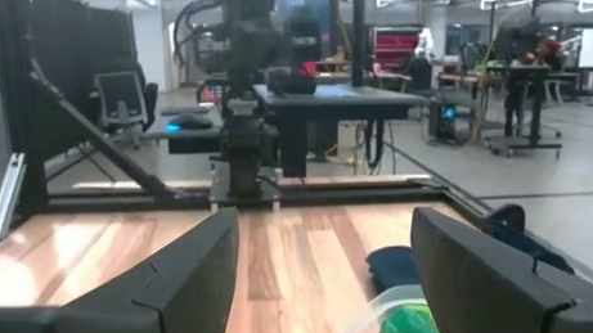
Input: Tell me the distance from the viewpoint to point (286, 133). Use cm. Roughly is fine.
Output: 115 cm.
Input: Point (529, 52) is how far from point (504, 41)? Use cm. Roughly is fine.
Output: 28 cm.
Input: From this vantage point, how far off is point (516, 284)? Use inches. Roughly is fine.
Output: 3 in.
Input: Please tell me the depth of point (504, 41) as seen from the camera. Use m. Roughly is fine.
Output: 4.71 m.
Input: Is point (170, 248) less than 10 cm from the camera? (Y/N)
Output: Y.
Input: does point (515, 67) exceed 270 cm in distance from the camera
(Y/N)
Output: Y.
